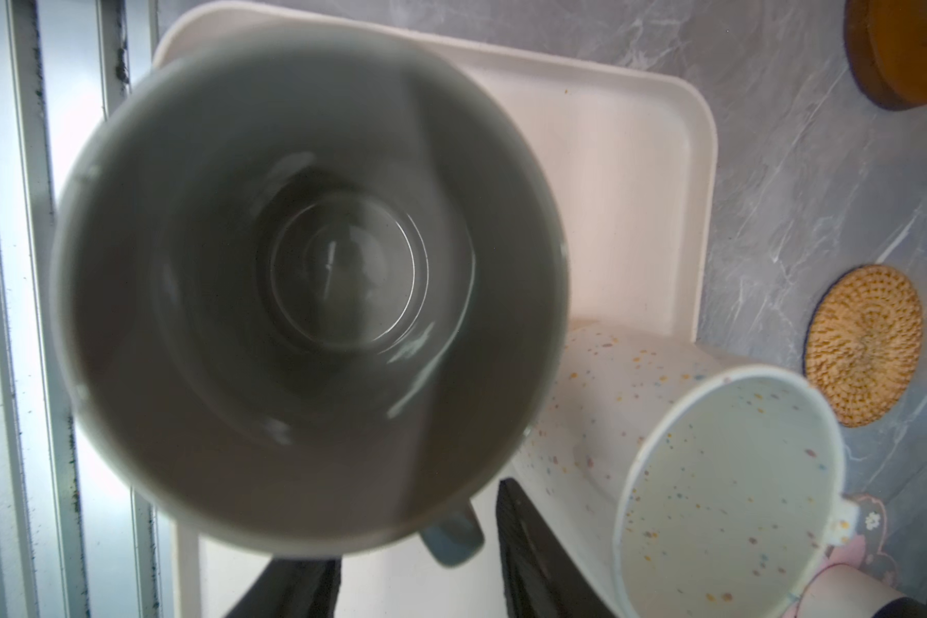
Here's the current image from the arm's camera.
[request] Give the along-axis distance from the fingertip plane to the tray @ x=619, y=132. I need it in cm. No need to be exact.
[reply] 14 cm
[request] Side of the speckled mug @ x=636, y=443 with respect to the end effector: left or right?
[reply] right
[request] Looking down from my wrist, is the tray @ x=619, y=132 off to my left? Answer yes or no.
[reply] no
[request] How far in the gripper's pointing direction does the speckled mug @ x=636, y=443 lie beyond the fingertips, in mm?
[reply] 8 mm
